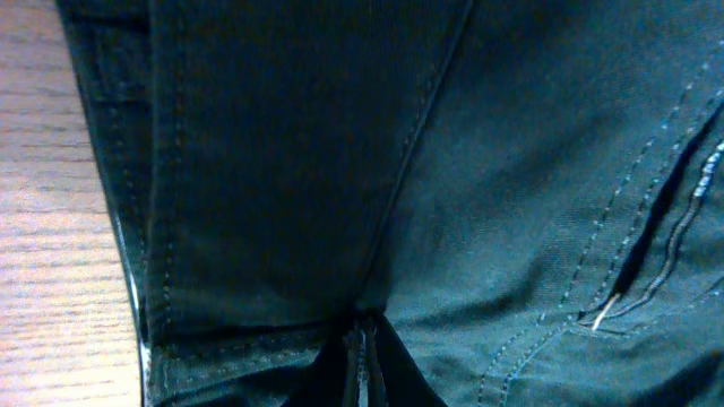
[INFO] distance the spot at (121, 295) to the spot at (188, 124) (mm): 52
[INFO] sensor-to-spot at (121, 295) distance (mm): 89
[INFO] farther from camera (the spot at (610, 236) vs the spot at (266, 234)): spot at (610, 236)
[INFO] the spot at (188, 124) distance from lens (mm): 65
[INFO] camera depth of the spot at (416, 95) (mm): 72
[INFO] distance from camera to the spot at (395, 118) (mm): 74
